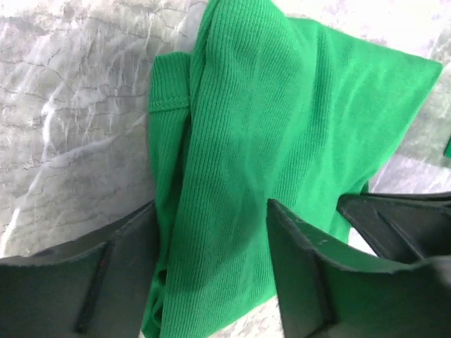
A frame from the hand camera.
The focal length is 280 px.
(1) How far must you still advance to be level with the green cloth at x=284, y=109 (centimeters)? Number only.
Solution: 3.5
(2) I need to center on the green cloth at x=284, y=109. Shift left or right?
Solution: right
